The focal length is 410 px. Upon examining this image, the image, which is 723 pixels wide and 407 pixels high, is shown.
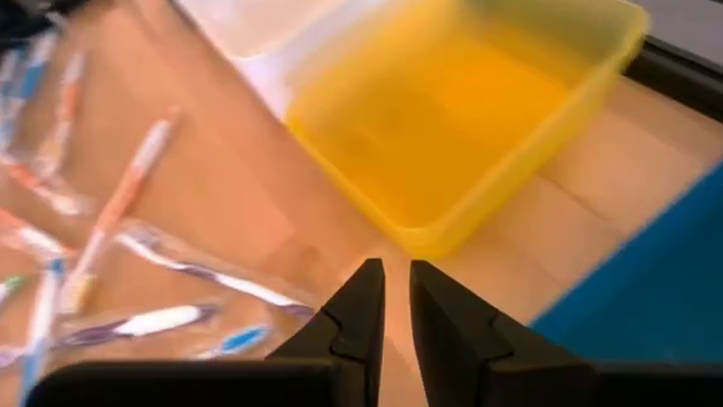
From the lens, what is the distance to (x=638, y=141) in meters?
0.25

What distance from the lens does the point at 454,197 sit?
10.50 inches

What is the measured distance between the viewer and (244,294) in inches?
10.37

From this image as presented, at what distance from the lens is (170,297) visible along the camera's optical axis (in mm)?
280

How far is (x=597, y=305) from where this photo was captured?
8.50 inches

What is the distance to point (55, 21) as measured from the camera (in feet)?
1.66

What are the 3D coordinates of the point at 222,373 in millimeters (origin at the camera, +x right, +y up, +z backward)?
(-12, -15, -35)

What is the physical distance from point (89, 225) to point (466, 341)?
359 mm

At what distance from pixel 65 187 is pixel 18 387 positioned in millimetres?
167

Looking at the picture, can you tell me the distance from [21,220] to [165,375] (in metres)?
0.42

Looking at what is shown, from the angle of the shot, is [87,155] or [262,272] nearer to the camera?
[262,272]

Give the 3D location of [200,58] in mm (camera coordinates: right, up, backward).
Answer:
(-162, 146, -408)

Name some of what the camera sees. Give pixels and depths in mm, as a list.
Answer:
- yellow bin [464,100]: 301 mm

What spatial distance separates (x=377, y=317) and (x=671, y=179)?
0.25 meters

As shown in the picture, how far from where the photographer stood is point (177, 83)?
0.40m

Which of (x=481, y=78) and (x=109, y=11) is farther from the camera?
(x=109, y=11)

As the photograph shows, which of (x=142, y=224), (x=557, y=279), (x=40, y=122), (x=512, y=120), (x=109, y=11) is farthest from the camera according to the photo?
(x=109, y=11)

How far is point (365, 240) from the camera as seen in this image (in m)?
0.27
